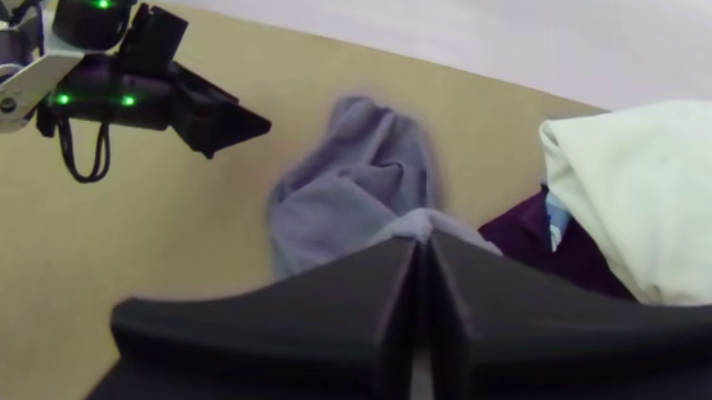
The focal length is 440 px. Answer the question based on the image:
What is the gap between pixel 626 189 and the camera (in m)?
0.265

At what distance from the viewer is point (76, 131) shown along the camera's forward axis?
499 millimetres

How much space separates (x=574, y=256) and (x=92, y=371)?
0.472 m

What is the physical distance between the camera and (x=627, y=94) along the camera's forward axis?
571mm

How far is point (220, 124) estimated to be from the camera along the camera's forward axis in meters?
0.360

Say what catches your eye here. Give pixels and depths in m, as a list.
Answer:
- shirt (356,172): 0.433 m

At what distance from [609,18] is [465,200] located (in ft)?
1.065

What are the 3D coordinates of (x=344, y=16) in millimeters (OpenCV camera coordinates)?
(-24, -287, 654)

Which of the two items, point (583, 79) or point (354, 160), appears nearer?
point (354, 160)

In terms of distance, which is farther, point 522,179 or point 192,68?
point 192,68

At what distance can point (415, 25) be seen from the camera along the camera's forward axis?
619mm

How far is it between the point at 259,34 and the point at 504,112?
0.335m

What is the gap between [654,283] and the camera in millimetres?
234

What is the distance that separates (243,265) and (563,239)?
292mm

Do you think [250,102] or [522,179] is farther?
[250,102]

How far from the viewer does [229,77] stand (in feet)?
1.717

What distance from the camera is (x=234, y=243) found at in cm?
42.9

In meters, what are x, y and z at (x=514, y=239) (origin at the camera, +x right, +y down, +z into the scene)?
(0.141, 0.039, 0.383)
